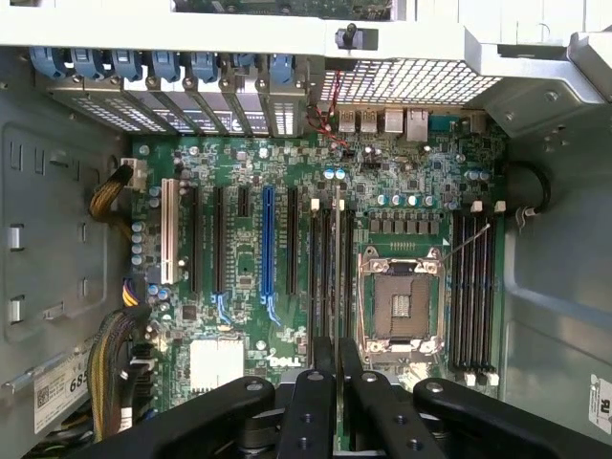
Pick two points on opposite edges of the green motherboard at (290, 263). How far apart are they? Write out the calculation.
Physical size ≈ 27.3 cm
Endpoints: (132, 275), (450, 252)
Size in the image = √((450 − 132)² + (275 − 252)²) = 319 px
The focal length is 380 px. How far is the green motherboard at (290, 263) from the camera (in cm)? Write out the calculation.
Depth = focal length × physical size ÷ size in the image = 380 × 27.3 ÷ 319 = 32.5 cm
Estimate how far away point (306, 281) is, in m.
0.325
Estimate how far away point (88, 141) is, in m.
0.263
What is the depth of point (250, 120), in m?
0.268
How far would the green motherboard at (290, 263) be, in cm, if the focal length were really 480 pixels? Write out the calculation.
Depth = focal length × physical size ÷ size in the image = 480 × 27.3 ÷ 319 = 41.1 cm
